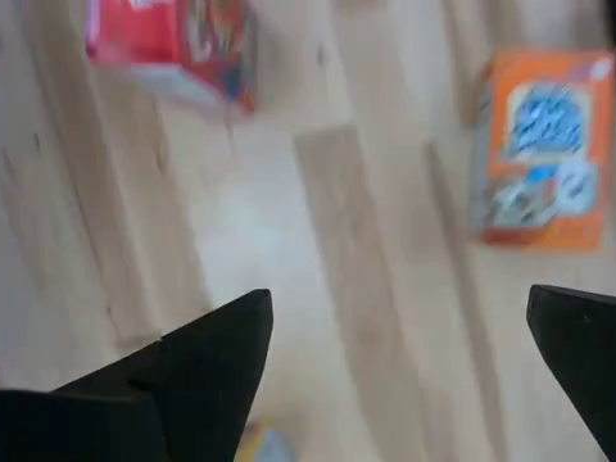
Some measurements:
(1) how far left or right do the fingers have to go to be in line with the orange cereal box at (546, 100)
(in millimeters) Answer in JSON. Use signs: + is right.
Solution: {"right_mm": 101}
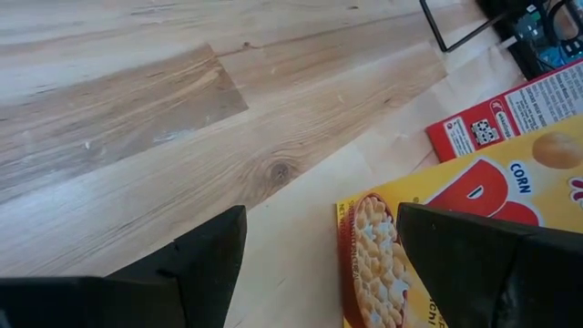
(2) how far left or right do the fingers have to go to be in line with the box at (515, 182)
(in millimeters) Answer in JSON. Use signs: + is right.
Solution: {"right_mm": 63}
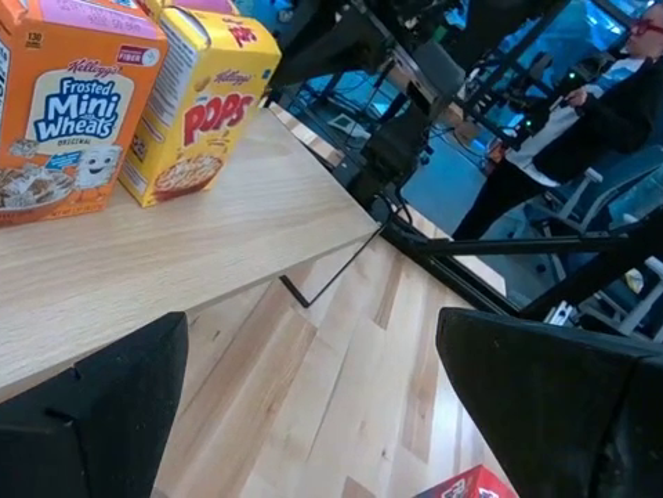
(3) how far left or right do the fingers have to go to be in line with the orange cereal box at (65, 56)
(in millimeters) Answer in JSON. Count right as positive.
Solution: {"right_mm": -98}
